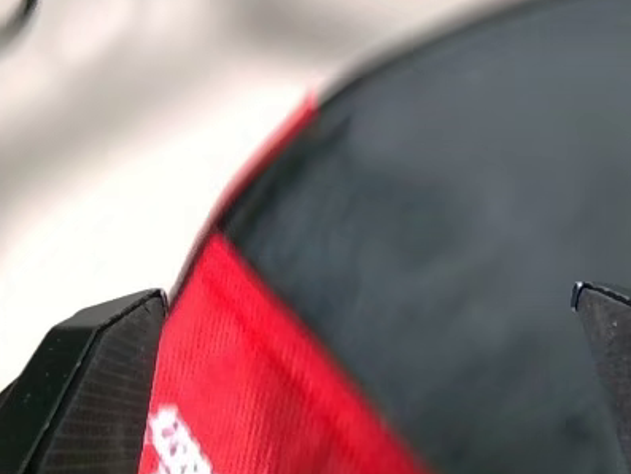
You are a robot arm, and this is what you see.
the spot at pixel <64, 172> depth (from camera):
0.255 m
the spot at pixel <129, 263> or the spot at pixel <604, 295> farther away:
the spot at pixel <129, 263>
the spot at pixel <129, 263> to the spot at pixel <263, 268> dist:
0.061 m
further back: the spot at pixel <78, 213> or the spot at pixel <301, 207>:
the spot at pixel <78, 213>
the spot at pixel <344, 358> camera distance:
0.156 m
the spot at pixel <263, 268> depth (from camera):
0.178 m
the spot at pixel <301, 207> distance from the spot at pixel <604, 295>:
0.104 m
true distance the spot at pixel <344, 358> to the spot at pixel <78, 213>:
0.133 m
